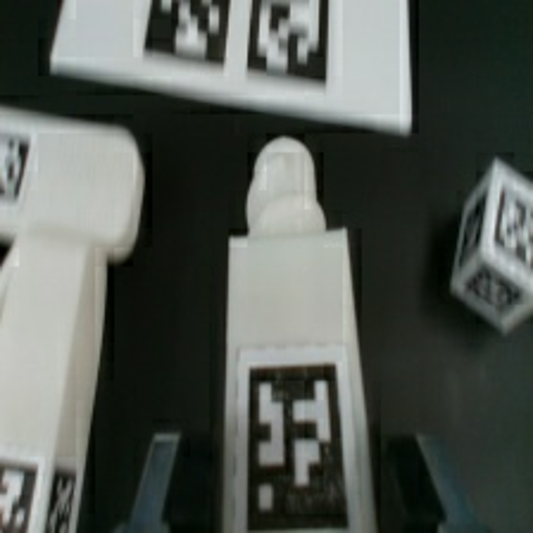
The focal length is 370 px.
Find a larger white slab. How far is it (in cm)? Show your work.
Pixel: (346, 63)
Edges: (53, 66), (408, 66)
Size in the image = 408 − 53 = 355 px
True size ≈ 20.6 cm
Distance from the camera = focal length × true size ÷ size in the image = 370 × 20.6 ÷ 355 = 21.5 cm
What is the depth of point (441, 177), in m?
0.211
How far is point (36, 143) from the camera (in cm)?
18.0
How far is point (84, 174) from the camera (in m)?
0.178
